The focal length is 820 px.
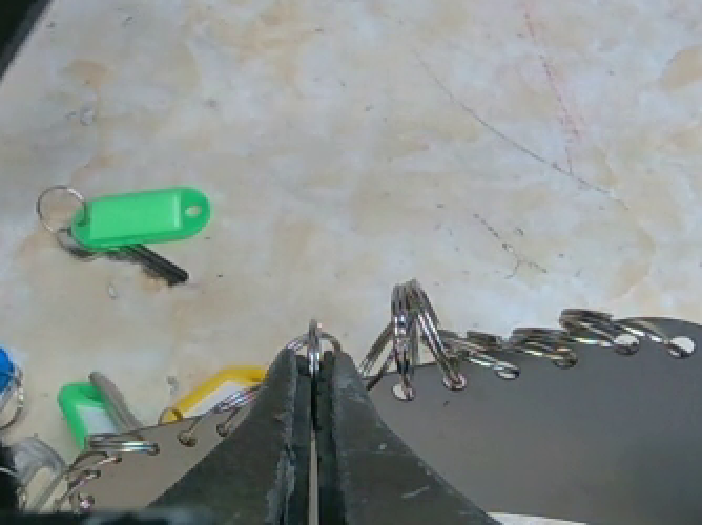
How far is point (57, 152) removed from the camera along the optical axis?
1.018 feet

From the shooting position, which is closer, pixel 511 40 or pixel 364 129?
pixel 364 129

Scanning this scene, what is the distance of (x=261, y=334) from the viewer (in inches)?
10.24

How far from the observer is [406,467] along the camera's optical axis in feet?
0.312

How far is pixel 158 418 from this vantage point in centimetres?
24.3

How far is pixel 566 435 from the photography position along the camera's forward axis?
151 millimetres

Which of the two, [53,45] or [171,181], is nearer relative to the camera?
[171,181]

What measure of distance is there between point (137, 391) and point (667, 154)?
0.200 m

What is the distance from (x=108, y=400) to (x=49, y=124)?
5.17 inches

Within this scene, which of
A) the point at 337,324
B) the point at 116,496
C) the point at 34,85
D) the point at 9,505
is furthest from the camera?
the point at 34,85

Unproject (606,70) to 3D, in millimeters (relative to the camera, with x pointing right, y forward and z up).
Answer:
(98, 322, 74)

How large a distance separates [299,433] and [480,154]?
21.1cm

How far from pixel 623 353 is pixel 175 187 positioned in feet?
0.633

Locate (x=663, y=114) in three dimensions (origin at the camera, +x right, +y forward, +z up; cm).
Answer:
(11.4, 30.7, 5.4)

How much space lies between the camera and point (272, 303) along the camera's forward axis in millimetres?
267

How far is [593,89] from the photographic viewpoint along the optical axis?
0.316 meters

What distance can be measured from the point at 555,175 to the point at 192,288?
5.21 inches

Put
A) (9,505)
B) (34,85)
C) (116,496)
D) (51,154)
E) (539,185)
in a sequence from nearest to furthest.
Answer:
(116,496) → (9,505) → (539,185) → (51,154) → (34,85)

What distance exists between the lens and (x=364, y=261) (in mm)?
275

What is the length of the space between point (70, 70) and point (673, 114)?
239 millimetres

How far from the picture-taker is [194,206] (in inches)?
11.41

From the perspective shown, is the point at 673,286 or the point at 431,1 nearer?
the point at 673,286

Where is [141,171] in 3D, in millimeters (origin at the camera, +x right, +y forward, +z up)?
(-78, 303, 34)
